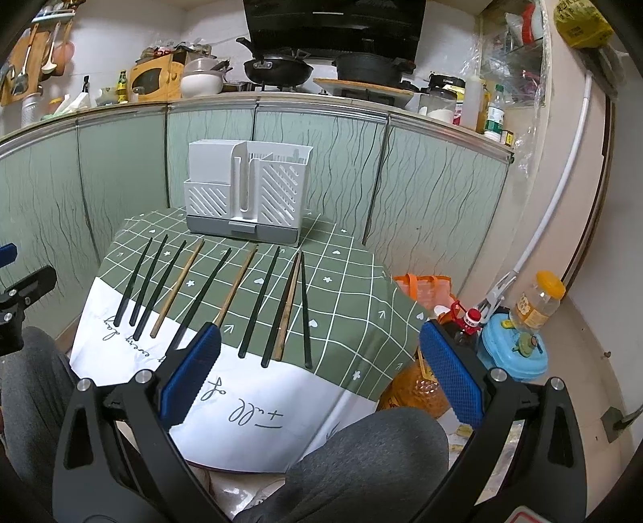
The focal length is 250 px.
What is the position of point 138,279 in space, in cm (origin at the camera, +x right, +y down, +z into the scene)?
(-29.5, 3.7, 32.5)

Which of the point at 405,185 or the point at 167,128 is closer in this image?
the point at 405,185

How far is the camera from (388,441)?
16.8 centimetres

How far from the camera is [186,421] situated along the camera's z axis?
0.580 feet

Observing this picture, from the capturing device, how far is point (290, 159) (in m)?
0.46

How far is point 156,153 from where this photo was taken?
32.80 inches

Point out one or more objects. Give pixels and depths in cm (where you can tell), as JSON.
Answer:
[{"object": "green checked cloth", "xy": [354, 322], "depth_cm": 32.9}, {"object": "yellow-lidded jar", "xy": [539, 300]}, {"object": "blue container", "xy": [515, 350], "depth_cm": 52.4}, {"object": "white slotted utensil holder", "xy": [247, 197], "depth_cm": 44.2}, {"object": "orange bag", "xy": [426, 288], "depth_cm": 76.1}]

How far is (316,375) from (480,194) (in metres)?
0.77

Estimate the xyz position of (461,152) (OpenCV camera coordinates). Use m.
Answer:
(0.450, -0.332, 0.639)

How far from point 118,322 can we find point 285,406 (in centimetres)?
24.7

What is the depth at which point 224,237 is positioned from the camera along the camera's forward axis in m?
0.47

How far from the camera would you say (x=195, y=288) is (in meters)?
0.34

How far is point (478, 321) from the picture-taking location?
0.55 meters

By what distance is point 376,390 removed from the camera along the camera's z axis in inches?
13.84

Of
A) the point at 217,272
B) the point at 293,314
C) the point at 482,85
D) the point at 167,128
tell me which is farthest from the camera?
the point at 167,128

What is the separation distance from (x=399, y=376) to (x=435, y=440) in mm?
332

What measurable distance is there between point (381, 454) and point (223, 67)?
1.19 m

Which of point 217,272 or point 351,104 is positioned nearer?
point 217,272
